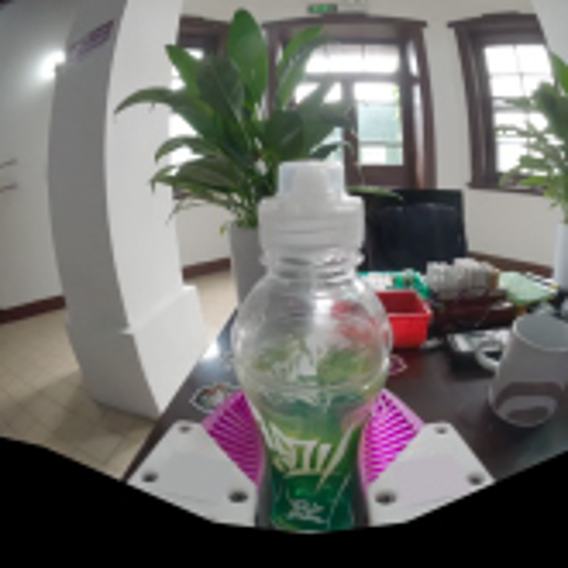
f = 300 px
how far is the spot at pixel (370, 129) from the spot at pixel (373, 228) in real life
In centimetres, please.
Around 291.6 cm.
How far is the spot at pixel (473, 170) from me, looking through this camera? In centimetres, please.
Its depth is about 269.9 cm.
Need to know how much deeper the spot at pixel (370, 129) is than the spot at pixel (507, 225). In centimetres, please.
By about 64.6 cm.
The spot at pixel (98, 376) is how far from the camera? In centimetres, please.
I'd say 118.6 cm.
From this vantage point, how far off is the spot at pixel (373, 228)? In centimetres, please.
It's 92.8 cm away.
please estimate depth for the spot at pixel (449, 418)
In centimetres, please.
Close to 25.0 cm.
